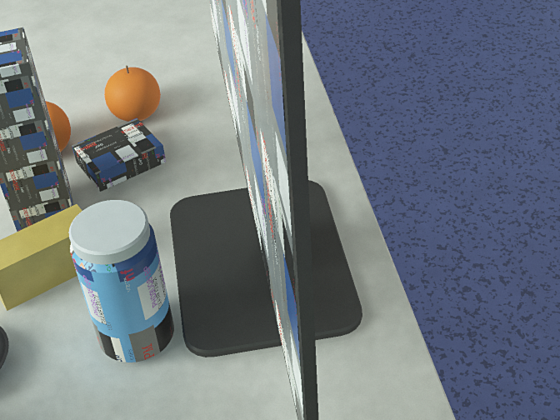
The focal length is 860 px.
Q: between the box at (15, 124) and point (144, 259) which is further from camera
A: The box at (15, 124)
Q: hey which is further back, point (51, 176) or the monitor at (280, 204)
A: Point (51, 176)
Q: Depth reading at point (340, 387) (centimeters)? No need to be exact.
A: 76 centimeters
Q: Work out how far the monitor at (280, 204) is from point (340, 387). Give it in centimeters. No need to be exact.
A: 32 centimeters
Q: Of point (213, 62) and point (14, 253), which lies nearer to the camera?
A: Point (14, 253)
